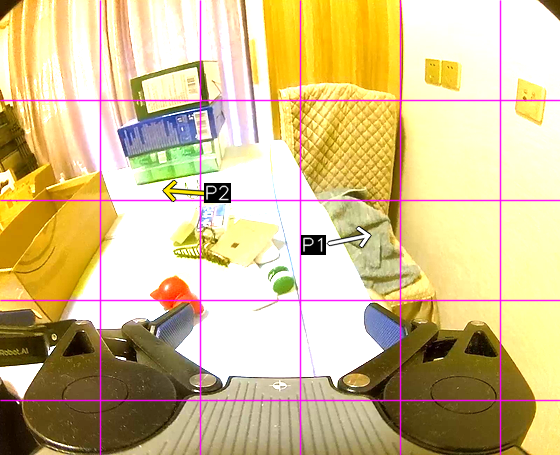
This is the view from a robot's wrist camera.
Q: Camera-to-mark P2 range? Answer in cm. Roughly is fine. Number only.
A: 65
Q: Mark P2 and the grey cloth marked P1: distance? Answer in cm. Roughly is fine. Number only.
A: 62
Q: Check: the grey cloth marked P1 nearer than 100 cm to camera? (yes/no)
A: Yes
